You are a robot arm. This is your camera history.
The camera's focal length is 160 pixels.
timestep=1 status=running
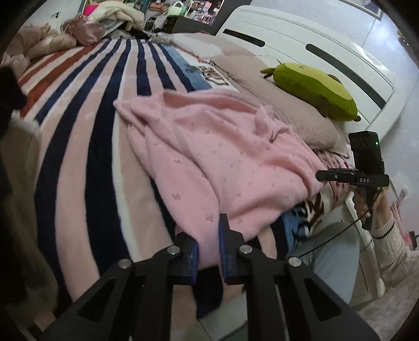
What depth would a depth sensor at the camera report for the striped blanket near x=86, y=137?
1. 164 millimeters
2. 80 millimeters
1

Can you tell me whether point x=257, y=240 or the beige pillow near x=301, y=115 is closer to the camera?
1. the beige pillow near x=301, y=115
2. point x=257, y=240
2

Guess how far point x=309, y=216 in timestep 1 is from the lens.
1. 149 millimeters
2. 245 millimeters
2

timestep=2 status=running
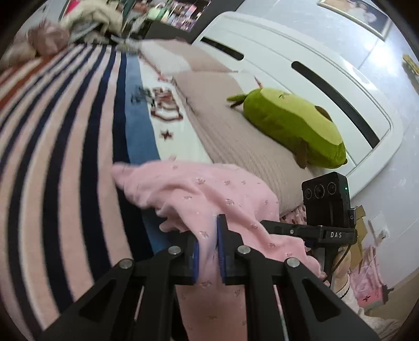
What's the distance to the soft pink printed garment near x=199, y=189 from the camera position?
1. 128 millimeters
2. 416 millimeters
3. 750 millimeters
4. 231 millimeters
1

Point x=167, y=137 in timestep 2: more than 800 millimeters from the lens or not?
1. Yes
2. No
2

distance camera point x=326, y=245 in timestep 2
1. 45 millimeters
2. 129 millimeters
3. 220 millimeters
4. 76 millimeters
2

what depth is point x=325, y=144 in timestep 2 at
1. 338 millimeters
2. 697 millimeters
1

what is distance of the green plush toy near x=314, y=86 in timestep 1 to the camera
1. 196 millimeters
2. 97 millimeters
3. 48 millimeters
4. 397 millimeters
4

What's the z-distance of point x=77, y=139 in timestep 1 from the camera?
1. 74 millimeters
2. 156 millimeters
2

